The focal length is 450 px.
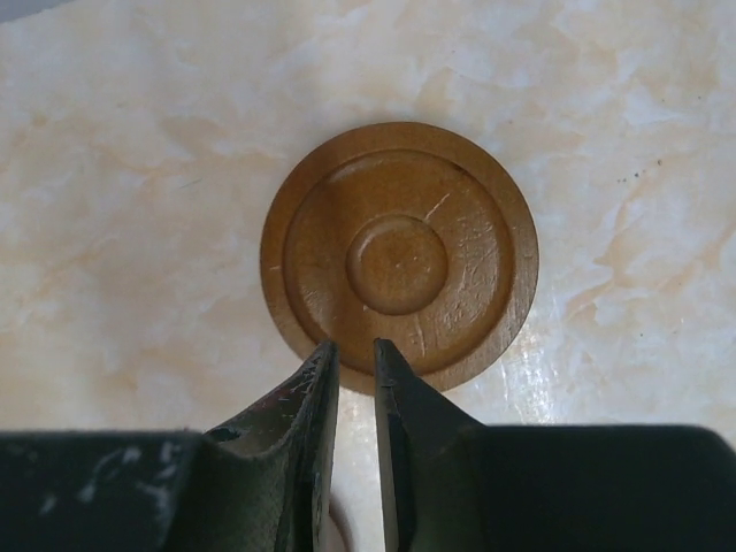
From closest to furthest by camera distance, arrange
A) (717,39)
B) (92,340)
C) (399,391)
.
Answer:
(399,391) → (717,39) → (92,340)

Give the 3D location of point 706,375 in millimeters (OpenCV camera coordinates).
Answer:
(142, 40, 186)

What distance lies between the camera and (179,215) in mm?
189

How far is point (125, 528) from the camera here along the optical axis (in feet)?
0.096

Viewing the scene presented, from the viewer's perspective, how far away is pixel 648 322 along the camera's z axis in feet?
0.604

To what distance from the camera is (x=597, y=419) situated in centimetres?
19.1

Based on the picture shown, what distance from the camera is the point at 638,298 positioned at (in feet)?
0.599

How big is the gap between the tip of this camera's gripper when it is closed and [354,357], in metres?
0.040

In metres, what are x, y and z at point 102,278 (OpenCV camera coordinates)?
(-0.115, 0.000, 0.195)

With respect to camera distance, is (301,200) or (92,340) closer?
(301,200)

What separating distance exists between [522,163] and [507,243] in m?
0.032

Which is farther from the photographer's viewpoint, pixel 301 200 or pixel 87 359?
pixel 87 359

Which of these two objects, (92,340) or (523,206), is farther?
(92,340)

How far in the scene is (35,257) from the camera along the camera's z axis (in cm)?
19.5

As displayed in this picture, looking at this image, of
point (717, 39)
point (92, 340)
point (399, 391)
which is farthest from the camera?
point (92, 340)

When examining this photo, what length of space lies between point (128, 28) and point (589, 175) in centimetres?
19.3

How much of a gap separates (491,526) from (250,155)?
6.90 inches

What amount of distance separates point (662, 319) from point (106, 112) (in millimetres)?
245

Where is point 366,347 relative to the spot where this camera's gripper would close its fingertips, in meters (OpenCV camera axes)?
(0.003, 0.008, 0.037)

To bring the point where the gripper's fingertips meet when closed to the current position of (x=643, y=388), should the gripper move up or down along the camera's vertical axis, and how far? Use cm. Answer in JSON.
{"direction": "down", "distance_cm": 2.6}

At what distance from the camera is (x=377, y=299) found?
0.601 ft

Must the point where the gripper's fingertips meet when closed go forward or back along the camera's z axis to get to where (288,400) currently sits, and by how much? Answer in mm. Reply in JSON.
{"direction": "back", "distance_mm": 60}

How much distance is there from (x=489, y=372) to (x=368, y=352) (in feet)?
0.172

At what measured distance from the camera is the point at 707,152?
0.567 feet

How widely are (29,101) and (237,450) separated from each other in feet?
0.704

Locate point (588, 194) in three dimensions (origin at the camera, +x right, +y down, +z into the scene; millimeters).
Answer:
(87, -34, 178)

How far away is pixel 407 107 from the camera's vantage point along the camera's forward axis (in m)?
0.177
